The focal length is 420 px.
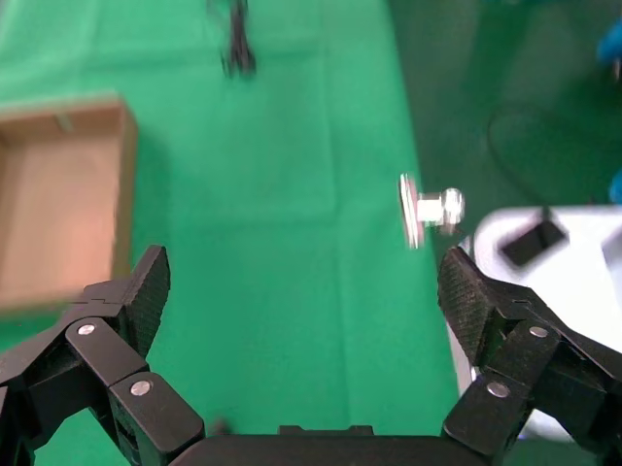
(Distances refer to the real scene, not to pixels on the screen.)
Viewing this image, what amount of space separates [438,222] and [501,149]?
0.141 metres

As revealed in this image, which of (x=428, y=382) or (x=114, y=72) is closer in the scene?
(x=428, y=382)

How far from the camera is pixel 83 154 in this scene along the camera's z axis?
0.515m

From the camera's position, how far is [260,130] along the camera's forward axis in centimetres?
53.6

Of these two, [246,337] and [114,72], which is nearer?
[246,337]

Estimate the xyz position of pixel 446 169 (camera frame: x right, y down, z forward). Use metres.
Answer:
(0.163, -0.077, 0.525)

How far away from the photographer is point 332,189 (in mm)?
503

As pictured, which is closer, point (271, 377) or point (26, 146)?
point (271, 377)

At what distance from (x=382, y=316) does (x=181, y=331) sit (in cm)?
21.0

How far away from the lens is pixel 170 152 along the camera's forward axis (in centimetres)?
51.9

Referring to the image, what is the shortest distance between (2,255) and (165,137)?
0.777ft

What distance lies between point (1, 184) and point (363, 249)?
0.452 meters

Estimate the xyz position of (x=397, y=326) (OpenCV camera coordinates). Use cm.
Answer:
(8.8, 9.6, 44.0)

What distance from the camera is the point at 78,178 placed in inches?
19.72

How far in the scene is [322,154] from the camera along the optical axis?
523mm

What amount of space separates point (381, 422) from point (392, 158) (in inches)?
11.71

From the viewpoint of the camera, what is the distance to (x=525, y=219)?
0.487 metres

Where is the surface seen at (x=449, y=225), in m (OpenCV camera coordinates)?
(0.153, -0.008, 0.484)

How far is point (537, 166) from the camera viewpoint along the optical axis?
0.531 meters

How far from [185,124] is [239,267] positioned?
0.212 m

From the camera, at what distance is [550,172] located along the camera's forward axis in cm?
52.8
